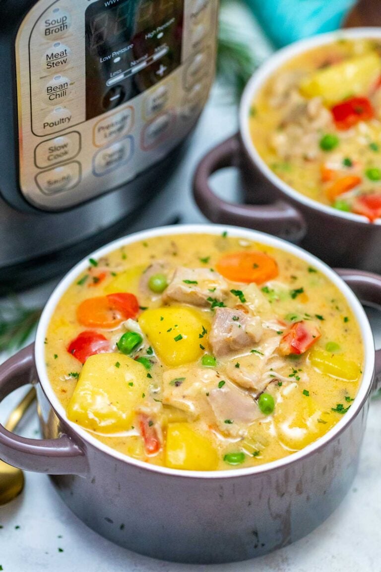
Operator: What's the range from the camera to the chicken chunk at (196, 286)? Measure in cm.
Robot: 43.9 centimeters
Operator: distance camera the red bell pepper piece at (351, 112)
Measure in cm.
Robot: 53.5 centimeters
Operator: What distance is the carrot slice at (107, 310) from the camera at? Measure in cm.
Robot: 44.2 centimeters
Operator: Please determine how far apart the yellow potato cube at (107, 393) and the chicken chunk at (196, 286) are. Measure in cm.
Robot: 5.8 centimeters
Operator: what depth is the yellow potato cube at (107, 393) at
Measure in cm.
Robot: 40.5 centimeters
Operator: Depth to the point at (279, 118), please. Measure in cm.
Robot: 54.1 centimeters
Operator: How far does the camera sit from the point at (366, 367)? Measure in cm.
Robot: 42.1 centimeters
